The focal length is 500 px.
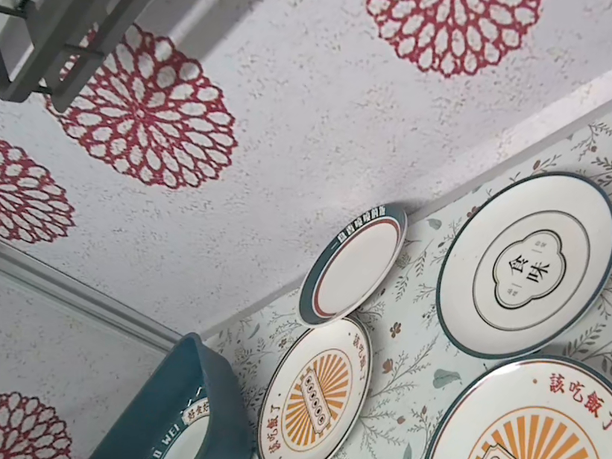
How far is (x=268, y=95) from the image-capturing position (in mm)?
595

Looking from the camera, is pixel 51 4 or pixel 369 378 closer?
pixel 369 378

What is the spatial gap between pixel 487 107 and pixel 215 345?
0.551 meters

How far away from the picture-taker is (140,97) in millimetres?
636

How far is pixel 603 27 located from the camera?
44.9 cm

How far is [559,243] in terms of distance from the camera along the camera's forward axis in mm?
402

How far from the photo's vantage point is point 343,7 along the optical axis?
507mm

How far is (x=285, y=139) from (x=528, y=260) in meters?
0.327

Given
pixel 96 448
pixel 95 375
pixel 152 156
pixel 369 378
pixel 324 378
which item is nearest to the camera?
pixel 369 378

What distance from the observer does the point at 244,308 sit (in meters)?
0.891

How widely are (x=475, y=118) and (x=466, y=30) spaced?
0.093 m

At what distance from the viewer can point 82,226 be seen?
2.679 ft

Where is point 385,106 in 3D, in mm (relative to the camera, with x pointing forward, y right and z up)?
(568, 93, 126)

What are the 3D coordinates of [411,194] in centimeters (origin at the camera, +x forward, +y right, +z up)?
(63.6, 13.8, 4.2)

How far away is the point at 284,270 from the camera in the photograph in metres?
0.798

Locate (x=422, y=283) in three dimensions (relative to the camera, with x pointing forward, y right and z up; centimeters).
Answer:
(52.7, 12.7, -5.5)

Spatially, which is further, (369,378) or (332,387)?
(332,387)

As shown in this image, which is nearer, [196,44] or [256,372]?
[196,44]

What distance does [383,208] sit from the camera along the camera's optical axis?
0.652 metres

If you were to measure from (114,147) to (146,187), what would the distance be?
0.059m

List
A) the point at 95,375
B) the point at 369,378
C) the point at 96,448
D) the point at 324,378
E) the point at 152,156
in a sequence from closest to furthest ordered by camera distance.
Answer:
the point at 369,378 < the point at 324,378 < the point at 152,156 < the point at 96,448 < the point at 95,375

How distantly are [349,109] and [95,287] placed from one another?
559 millimetres

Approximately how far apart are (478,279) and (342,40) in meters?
0.262
